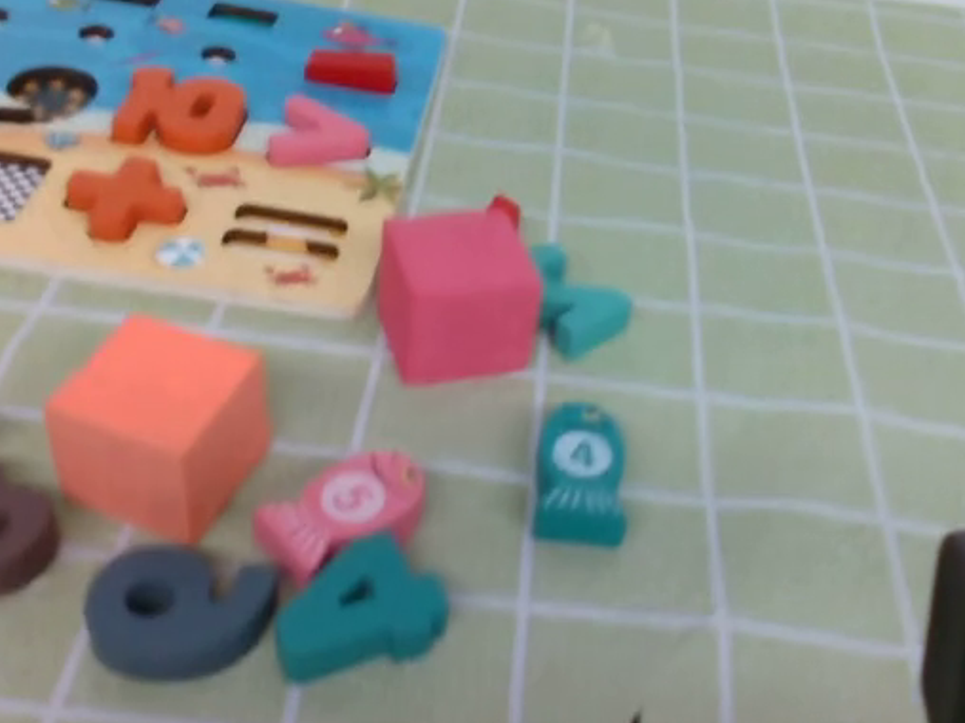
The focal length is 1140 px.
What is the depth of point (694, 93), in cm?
49.0
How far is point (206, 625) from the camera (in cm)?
24.7
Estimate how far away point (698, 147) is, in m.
0.458
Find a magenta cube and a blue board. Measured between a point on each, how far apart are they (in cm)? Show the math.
Magenta cube: pixel (458, 281), depth ≈ 31.1 cm
Blue board: pixel (27, 10), depth ≈ 44.2 cm
Offset in the image plane ≈ 20.4 cm
Depth offset = 44.2 − 31.1 = 13.1 cm
Total distance = √(offset in the image plane² + depth offset²) = √(20.4² + 13.1²) = 24.2 cm
